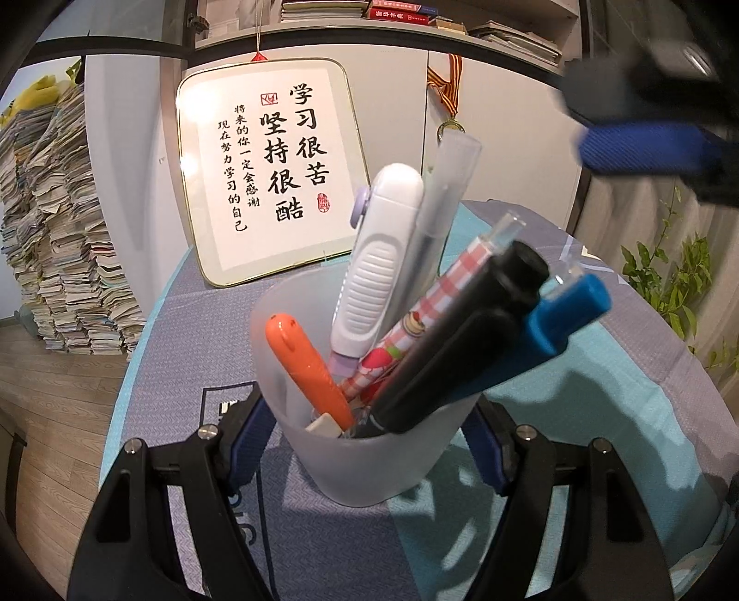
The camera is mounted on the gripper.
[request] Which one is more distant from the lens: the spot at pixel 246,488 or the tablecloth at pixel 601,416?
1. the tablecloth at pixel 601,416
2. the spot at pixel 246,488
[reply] 1.
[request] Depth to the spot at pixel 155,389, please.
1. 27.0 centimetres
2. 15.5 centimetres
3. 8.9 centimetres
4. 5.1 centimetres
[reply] 2.
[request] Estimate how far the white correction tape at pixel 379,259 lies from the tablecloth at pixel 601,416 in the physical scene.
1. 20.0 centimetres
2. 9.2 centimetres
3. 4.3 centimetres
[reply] 1.
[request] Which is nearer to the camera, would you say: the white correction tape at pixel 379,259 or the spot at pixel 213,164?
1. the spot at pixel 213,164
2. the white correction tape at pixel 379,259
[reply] 2.
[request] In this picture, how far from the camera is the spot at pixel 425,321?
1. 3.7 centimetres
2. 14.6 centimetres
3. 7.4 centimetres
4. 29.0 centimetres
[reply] 3.
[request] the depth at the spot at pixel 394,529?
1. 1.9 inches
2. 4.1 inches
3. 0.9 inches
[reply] 2.
